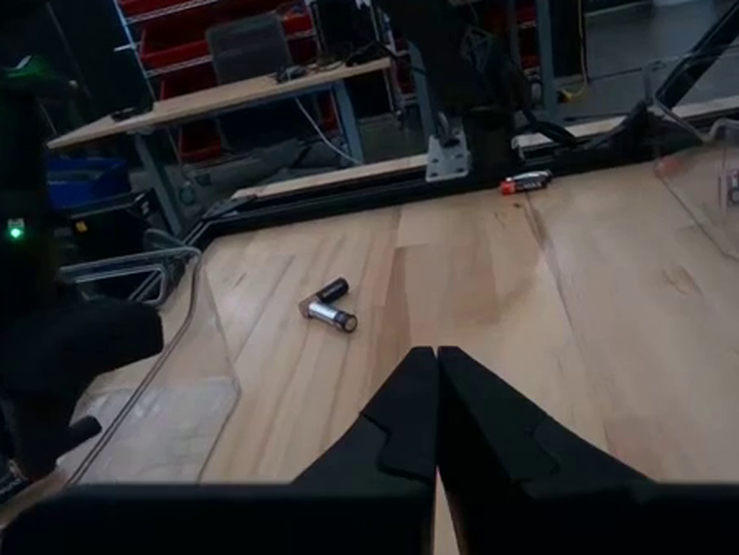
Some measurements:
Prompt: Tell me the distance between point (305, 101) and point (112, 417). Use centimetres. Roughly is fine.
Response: 296

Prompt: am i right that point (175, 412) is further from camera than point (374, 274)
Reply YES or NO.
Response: NO.

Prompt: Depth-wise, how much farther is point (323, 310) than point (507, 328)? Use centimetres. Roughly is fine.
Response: 6

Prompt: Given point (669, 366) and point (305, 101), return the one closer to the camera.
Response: point (669, 366)

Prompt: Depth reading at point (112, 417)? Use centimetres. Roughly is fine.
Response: 40

